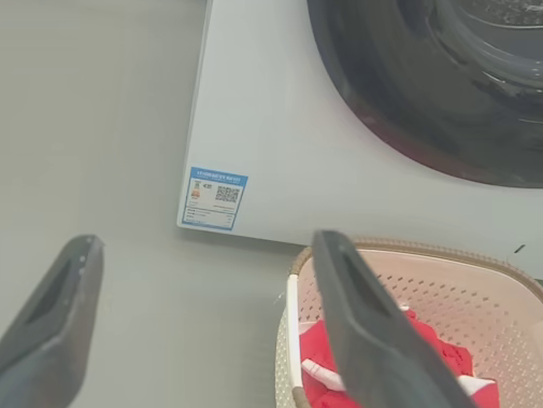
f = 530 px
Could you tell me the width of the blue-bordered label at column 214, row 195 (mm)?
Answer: Around 65 millimeters.
